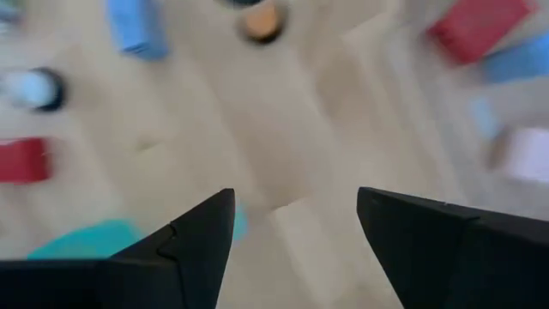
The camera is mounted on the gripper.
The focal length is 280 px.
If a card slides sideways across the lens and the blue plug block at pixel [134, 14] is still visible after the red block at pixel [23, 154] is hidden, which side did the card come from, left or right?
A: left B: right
A
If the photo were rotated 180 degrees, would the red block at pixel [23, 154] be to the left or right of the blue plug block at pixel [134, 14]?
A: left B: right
B
